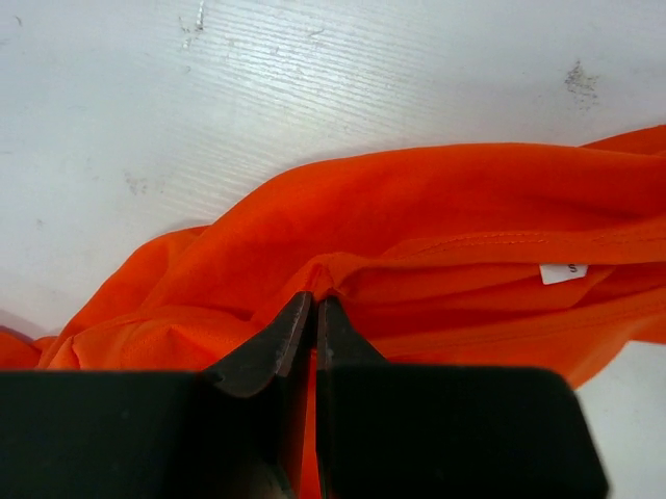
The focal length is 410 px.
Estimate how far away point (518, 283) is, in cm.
17.2
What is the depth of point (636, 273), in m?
0.175
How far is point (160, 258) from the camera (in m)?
0.210
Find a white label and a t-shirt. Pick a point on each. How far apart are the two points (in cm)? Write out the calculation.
White label: at (563, 273), depth: about 17.1 cm
T-shirt: at (417, 208), depth: about 18.4 cm
Gap in the image plane: about 6.6 cm
Depth gap = 18.4 - 17.1 = 1.3 cm
Straight-line distance = sqrt(gap in the image plane^2 + depth gap^2) = sqrt(6.6^2 + 1.3^2) = 6.7 cm
